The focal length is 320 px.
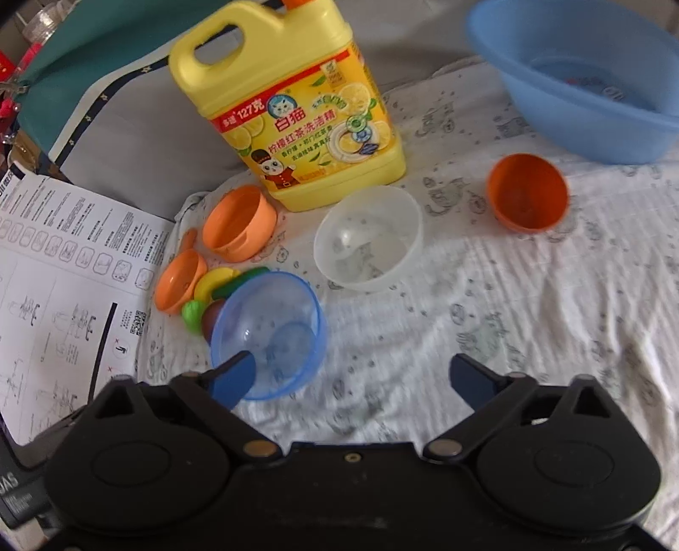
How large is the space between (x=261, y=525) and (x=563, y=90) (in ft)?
0.857

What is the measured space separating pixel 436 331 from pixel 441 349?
0.014 metres

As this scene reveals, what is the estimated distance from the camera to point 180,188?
1.624 ft

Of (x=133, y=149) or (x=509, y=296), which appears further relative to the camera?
(x=133, y=149)

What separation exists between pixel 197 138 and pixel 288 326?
345mm

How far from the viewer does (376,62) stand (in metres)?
0.320

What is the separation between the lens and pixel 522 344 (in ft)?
0.626

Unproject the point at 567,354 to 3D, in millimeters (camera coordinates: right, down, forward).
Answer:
(146, 50, 173)

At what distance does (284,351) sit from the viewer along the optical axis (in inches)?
10.57

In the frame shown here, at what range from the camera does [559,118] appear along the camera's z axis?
195 mm

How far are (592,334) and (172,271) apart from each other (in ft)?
1.559

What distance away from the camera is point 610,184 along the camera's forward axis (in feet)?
0.657

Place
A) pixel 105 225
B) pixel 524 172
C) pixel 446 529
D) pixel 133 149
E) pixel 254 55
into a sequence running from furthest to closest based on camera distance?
1. pixel 105 225
2. pixel 133 149
3. pixel 524 172
4. pixel 254 55
5. pixel 446 529

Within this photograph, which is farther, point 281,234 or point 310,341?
point 281,234

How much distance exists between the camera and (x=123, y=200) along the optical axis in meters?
0.514

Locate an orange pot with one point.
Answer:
[238, 223]

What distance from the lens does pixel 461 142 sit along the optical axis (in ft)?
0.953

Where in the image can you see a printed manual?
(55, 288)

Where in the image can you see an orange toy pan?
(178, 286)

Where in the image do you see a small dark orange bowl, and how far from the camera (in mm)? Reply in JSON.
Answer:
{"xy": [527, 193], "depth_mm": 221}

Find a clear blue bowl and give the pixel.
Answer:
(270,335)

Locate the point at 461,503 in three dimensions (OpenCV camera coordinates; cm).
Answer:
(1.8, 3.8, 4.1)

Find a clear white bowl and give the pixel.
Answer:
(369, 237)
